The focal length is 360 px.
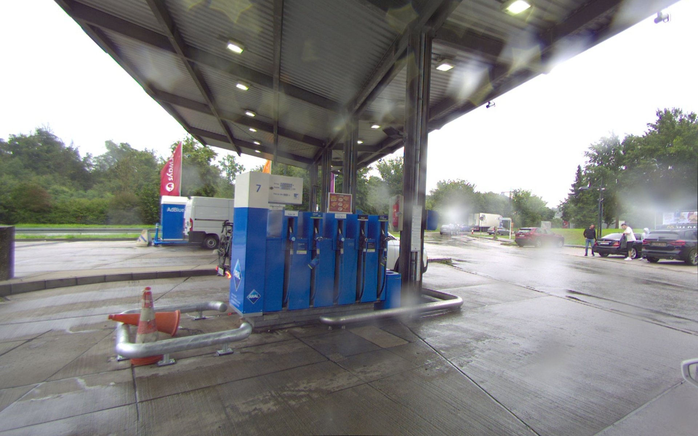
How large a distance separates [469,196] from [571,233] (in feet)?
128

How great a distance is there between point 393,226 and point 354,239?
4.22 feet

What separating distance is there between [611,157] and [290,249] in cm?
6030

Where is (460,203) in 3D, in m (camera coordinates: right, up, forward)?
(22.95, 3.49, 75.81)

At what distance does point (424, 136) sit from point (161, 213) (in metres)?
16.3

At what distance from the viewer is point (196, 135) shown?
21.9 meters

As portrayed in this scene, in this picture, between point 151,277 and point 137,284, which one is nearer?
point 137,284

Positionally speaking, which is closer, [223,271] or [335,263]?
[223,271]

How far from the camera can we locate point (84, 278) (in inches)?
305

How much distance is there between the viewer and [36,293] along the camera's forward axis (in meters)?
6.65

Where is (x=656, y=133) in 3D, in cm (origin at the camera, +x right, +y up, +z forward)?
(3852, 1064, 4520)

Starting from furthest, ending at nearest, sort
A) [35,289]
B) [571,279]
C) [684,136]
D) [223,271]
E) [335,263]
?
[684,136] > [571,279] > [35,289] > [335,263] > [223,271]

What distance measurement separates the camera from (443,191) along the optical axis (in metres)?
74.7

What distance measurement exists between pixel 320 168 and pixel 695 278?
14.5 meters

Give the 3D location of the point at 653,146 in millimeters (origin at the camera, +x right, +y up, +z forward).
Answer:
(36011, 8500, 42784)

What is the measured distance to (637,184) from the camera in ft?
144

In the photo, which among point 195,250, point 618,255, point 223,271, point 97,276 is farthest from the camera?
point 618,255

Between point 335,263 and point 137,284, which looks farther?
point 137,284

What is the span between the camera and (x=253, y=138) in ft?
65.9

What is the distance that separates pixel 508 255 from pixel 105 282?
49.8ft

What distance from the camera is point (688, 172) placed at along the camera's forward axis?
40.5m

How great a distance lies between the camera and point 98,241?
62.7 ft

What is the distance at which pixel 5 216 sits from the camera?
33.5 meters
